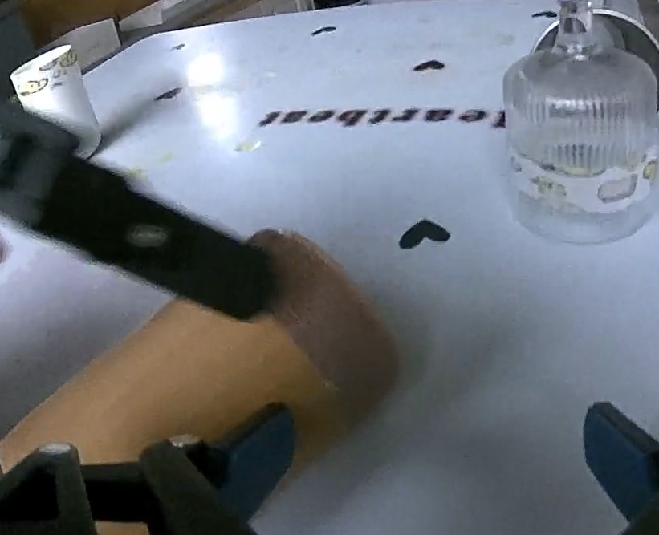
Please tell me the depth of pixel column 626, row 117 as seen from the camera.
22.0 centimetres
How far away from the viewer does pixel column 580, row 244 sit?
26.0 centimetres
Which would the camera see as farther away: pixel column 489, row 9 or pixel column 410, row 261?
pixel column 489, row 9
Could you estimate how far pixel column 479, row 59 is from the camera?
47.5 centimetres
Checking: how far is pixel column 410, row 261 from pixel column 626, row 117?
12.1 centimetres
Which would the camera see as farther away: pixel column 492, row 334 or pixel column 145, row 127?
pixel column 145, row 127
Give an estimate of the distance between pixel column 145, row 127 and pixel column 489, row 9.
38.4 centimetres
